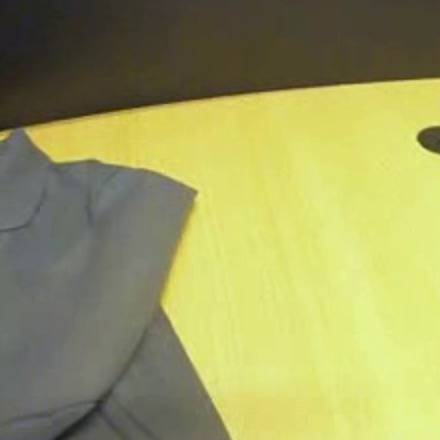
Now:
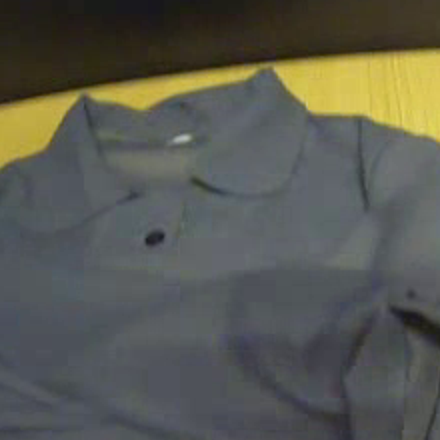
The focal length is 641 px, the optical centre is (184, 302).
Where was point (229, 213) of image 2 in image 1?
out of view
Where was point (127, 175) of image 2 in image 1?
out of view
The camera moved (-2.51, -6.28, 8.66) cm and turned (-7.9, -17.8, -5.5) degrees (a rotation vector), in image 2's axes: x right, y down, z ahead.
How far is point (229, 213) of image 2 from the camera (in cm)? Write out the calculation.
Same point in image 1: out of view, so can't triangulate
Depth by eye ~ 41.7 cm
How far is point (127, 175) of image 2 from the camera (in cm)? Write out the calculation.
Same point in image 1: out of view, so can't triangulate
Depth by eye ~ 47.9 cm
